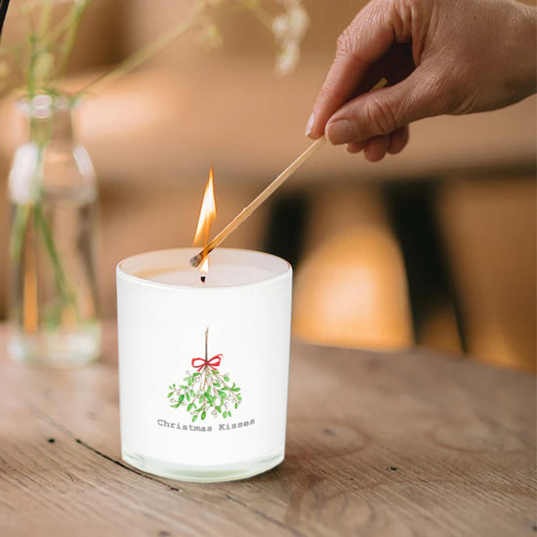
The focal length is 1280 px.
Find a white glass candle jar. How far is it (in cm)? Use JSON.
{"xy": [204, 363], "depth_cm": 55.9}
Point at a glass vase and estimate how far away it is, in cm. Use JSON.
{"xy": [53, 241], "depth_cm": 75.6}
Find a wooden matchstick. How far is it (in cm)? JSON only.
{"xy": [259, 200], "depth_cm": 57.3}
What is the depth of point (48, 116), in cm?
73.5
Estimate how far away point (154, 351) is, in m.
0.56
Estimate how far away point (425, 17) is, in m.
0.63
